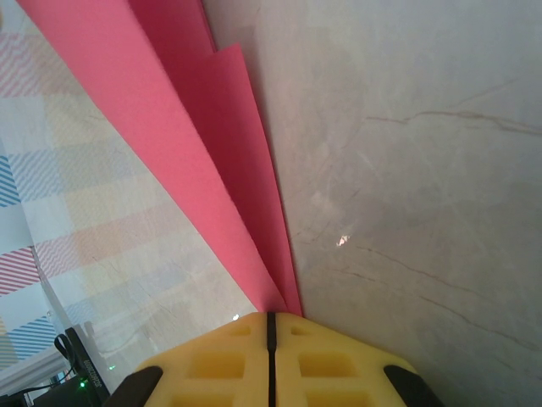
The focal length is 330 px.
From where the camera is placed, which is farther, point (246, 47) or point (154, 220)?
point (154, 220)

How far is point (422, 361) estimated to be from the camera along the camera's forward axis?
64 mm

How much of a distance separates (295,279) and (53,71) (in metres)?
0.190

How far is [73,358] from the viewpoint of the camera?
460 mm

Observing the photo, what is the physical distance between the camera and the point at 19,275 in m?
0.616

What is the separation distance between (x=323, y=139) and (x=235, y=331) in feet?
0.157

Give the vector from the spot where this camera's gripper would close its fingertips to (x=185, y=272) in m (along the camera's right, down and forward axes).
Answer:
(-0.034, -0.008, 0.041)

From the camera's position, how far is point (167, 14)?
3.06 inches

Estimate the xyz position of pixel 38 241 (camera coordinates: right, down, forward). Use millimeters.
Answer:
(-330, 53, 477)

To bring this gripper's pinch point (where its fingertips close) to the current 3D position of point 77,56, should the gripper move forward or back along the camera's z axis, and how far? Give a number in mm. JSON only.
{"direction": "forward", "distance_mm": 26}

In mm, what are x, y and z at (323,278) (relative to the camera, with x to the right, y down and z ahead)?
(13, 17, 78)

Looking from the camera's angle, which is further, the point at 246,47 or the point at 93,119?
the point at 93,119

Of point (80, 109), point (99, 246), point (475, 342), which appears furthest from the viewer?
point (99, 246)

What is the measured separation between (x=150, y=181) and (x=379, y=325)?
0.100m

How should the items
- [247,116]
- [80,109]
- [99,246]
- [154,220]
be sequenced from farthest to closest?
[99,246] → [80,109] → [154,220] → [247,116]

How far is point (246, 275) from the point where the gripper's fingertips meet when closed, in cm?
1.7

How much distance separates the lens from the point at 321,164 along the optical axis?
0.225 feet

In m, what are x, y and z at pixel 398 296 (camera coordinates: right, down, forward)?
(0.025, 0.018, 0.064)

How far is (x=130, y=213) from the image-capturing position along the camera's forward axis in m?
0.160

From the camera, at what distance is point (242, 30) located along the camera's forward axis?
74 millimetres

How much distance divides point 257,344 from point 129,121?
83 mm

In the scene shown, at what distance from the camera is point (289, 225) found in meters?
0.081

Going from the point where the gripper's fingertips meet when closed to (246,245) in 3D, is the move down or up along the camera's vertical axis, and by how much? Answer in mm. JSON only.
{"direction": "up", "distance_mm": 24}

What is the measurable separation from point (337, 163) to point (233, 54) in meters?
0.034

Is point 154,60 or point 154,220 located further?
point 154,220

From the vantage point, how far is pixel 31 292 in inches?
25.44

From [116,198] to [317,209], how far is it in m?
0.131
